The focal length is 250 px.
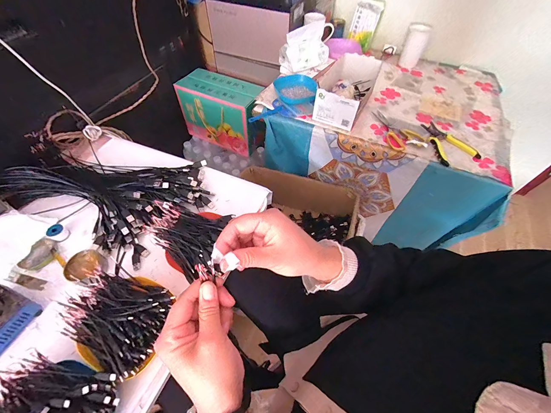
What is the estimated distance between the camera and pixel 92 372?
1.160ft

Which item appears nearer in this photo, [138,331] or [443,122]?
[138,331]

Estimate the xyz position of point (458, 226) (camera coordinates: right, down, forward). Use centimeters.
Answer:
(54.5, 6.0, 73.2)

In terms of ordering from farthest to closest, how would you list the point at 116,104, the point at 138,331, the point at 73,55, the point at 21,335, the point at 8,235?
1. the point at 116,104
2. the point at 73,55
3. the point at 8,235
4. the point at 21,335
5. the point at 138,331

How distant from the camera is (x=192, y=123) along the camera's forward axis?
107.3cm

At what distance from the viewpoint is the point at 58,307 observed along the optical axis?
392 millimetres

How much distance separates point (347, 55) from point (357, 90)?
10.9 centimetres

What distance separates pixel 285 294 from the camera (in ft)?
1.601

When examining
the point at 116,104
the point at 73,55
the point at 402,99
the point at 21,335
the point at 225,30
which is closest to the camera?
the point at 21,335

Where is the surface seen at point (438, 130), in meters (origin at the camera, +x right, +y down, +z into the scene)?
(0.470, -0.220, 0.709)

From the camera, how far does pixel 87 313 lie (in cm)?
38.6

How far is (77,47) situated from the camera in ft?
2.066

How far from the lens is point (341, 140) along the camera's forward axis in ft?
2.318

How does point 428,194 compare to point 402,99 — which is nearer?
point 428,194

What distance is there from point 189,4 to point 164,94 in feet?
1.059

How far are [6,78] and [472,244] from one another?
1.722 m

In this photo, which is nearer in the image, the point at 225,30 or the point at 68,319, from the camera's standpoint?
the point at 68,319

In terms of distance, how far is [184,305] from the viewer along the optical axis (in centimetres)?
24.4

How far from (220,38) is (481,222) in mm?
1059

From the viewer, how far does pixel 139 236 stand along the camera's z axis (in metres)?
0.511

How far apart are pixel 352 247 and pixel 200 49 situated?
3.508 ft

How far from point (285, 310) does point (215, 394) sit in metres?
0.282

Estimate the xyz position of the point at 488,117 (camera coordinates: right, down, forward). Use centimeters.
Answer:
(65.9, -27.6, 76.1)
